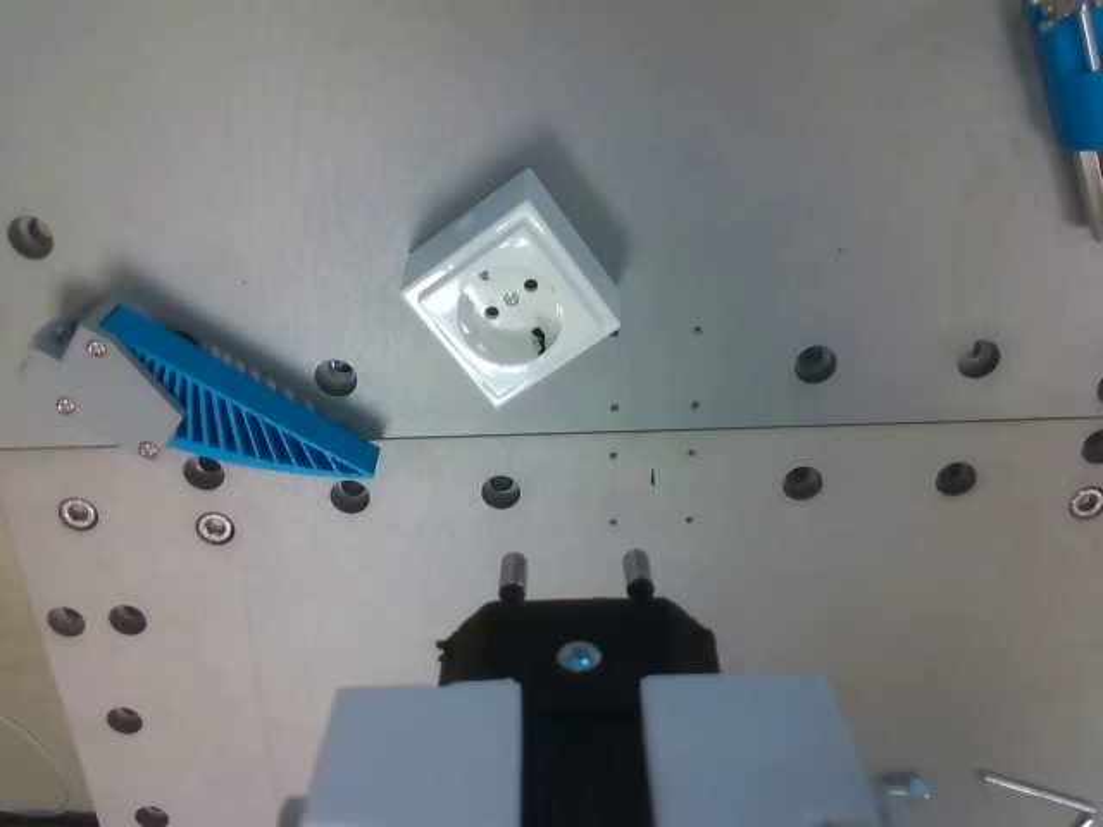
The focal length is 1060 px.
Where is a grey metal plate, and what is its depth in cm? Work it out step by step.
Location: (790, 176)
Edges: (50, 223), (1076, 223)
Size in pixels = 1076 - 50 = 1026 px
Actual size: about 41.2 cm
Distance from the camera = focal length * actual size / size in pixels = 1060 * 41.2 / 1026 = 42.6 cm
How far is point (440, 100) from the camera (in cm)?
40.5
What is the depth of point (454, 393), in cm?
46.1
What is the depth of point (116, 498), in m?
0.489
